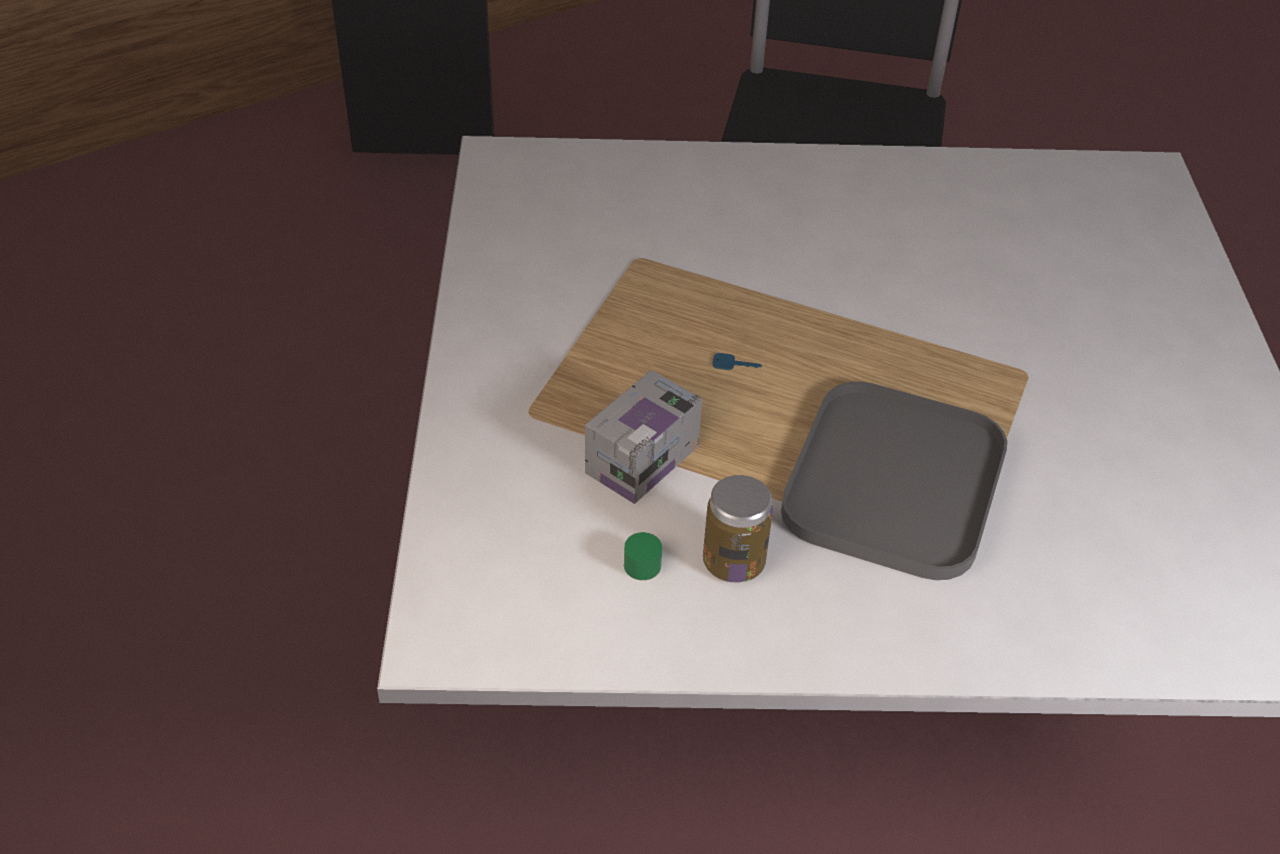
camera to the cylinder seen at (x=642, y=556) distance pls
I need it in feet. 4.9
Let me know the depth of the jar seen at (x=737, y=528). I need it in feet. 4.8
Is the box seen at (x=642, y=436) less than 10 ft out from the lens? Yes
How much further from the lens than point (x=608, y=426) is point (x=430, y=182)? I need it in feet. 6.6
Is point (x=538, y=669) less than 2.5 ft out from the lens? No
